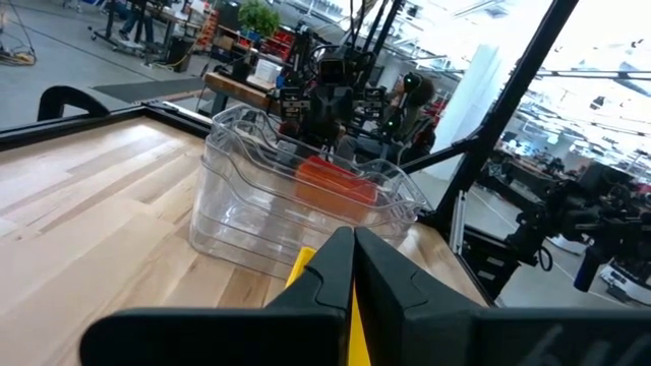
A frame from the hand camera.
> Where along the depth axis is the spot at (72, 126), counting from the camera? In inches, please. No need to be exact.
21
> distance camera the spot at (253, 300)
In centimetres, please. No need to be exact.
35
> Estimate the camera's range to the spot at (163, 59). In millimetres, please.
5380
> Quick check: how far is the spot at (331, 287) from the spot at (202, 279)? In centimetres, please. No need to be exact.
33
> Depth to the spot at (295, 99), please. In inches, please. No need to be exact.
24
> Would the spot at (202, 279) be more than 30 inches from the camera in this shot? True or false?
false
